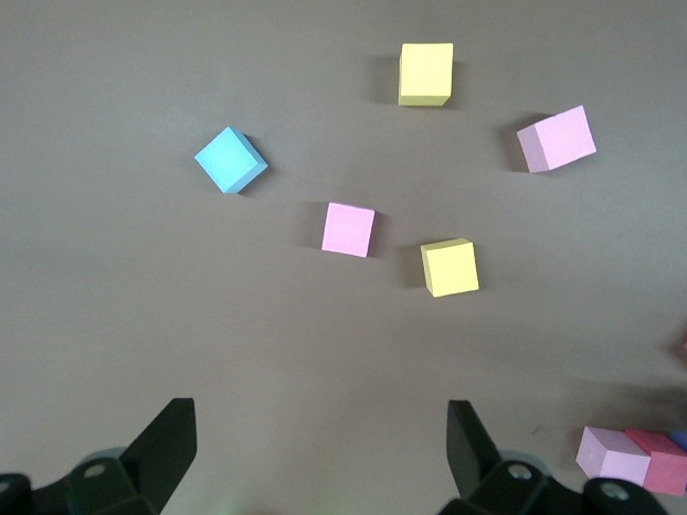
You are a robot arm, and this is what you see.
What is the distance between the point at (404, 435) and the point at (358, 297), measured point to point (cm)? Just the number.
23.1
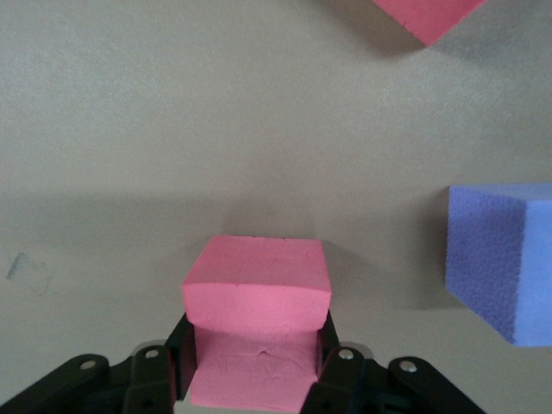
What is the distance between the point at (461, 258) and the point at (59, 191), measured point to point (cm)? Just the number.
22.2
